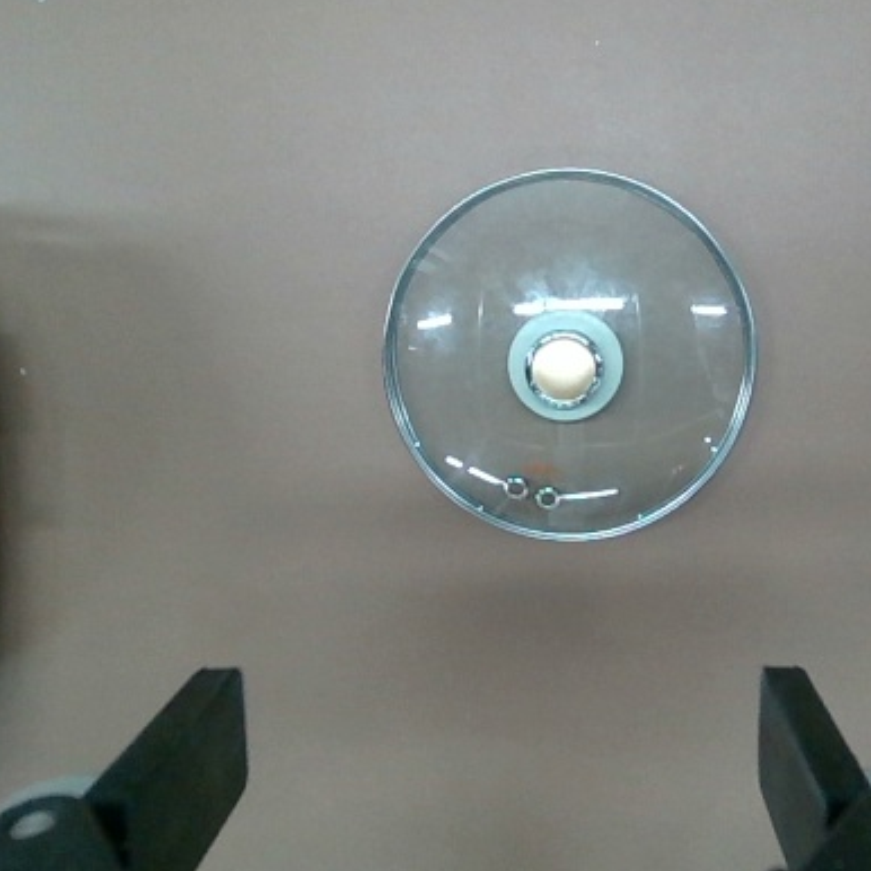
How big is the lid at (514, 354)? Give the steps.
Physical span ≈ 24.2 cm
Opposite edges: (384, 354), (754, 354)
Apparent span = 754 - 384 = 370 px
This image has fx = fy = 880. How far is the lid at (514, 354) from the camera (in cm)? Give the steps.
Depth = focal length · physical span / apparent span = 880 · 24.2 / 370 = 57.6 cm
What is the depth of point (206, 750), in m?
0.135
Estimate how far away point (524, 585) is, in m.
0.588
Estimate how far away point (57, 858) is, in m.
0.097
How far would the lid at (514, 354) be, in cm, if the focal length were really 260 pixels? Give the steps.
Depth = focal length · physical span / apparent span = 260 · 24.2 / 370 = 17.0 cm
